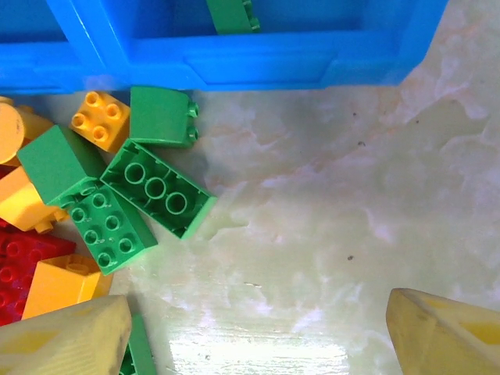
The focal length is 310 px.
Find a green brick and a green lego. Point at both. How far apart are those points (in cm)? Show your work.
Green brick: pixel (63, 164), depth ≈ 17.7 cm
Green lego: pixel (143, 179), depth ≈ 18.3 cm
Difference in the image plane ≈ 4.6 cm
Depth difference = 18.3 − 17.7 = 0.6 cm
Total distance = √(difference in the image plane² + depth difference²) = √(4.6² + 0.6²) = 4.6 cm
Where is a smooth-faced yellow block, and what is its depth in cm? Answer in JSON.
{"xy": [23, 208], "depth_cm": 18.4}
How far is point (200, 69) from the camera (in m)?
0.159
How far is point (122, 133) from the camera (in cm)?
19.2
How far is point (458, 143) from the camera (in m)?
0.186
